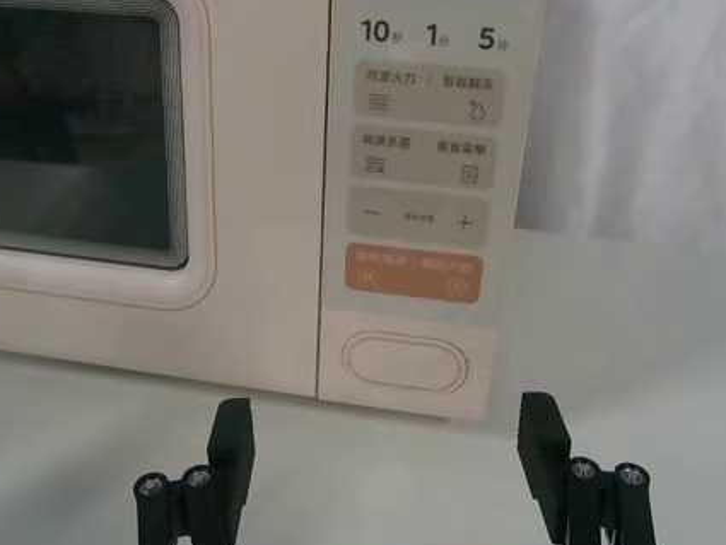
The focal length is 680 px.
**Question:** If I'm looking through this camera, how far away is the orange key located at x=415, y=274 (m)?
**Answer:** 0.286 m

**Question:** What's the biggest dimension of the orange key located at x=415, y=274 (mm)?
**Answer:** 56 mm

